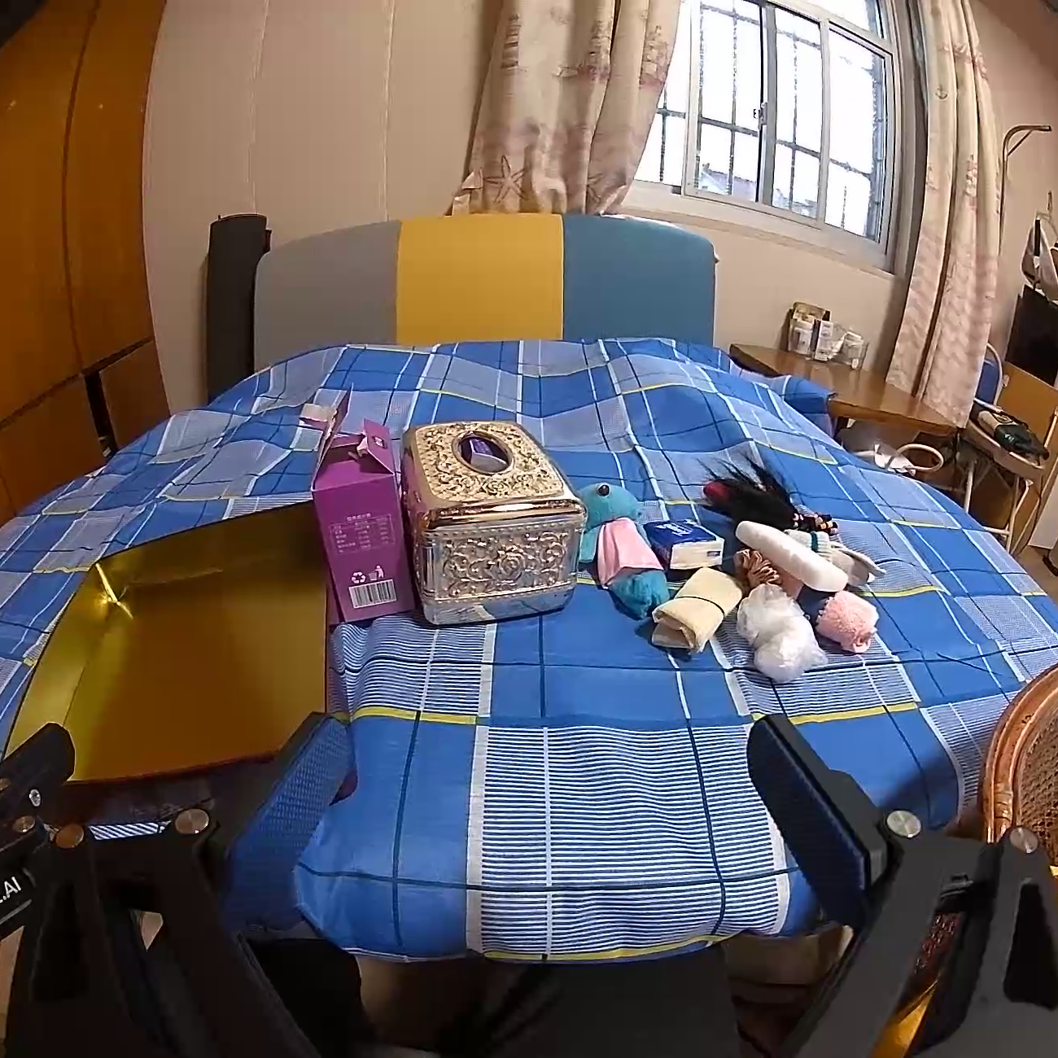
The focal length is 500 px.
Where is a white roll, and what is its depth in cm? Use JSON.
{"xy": [789, 556], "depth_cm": 37.8}
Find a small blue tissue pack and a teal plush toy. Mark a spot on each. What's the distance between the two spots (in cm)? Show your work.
Small blue tissue pack: at (685, 544), depth: about 42.8 cm
Teal plush toy: at (627, 546), depth: about 42.6 cm
Gap in the image plane: about 5.3 cm
Depth gap = 42.8 - 42.6 = 0.2 cm
Straight-line distance = sqrt(gap in the image plane^2 + depth gap^2) = sqrt(5.3^2 + 0.2^2) = 5.3 cm
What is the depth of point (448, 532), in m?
0.323
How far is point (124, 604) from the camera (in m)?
0.379
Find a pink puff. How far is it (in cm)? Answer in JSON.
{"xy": [848, 619], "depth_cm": 35.7}
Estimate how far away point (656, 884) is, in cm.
22.4
